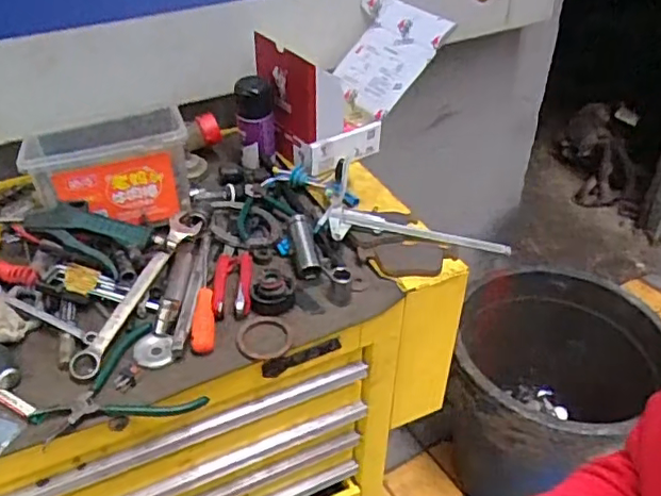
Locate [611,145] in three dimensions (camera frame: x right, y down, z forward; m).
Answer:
(1.081, -0.396, 2.452)

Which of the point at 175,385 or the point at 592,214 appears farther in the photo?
the point at 592,214

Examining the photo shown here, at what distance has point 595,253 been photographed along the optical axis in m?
2.235

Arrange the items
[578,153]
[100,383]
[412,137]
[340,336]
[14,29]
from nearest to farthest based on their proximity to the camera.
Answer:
1. [100,383]
2. [340,336]
3. [14,29]
4. [412,137]
5. [578,153]

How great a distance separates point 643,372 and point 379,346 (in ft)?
3.947

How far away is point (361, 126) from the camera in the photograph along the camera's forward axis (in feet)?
3.143

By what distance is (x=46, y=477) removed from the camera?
2.168 ft

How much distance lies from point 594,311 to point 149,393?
1.266 m

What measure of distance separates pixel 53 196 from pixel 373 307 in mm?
404

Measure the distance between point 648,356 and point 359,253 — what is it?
1.188 meters

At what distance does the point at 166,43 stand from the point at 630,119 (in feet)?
6.712

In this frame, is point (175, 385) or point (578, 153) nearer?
point (175, 385)

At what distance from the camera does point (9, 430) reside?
594 mm

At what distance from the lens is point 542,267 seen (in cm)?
156.3

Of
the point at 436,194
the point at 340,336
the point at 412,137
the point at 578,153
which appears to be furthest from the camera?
the point at 578,153

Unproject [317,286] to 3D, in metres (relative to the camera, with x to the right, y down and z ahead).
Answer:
(-0.016, 0.048, 0.765)

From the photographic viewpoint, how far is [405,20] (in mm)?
987

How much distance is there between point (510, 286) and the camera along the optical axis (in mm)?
1552

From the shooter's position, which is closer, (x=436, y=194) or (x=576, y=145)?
(x=436, y=194)

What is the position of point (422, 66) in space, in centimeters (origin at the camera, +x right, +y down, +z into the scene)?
(13.5, -26.9, 93.1)

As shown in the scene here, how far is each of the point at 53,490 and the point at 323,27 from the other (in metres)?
0.767

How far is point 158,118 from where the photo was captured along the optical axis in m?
0.867

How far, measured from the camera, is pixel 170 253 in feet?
2.495
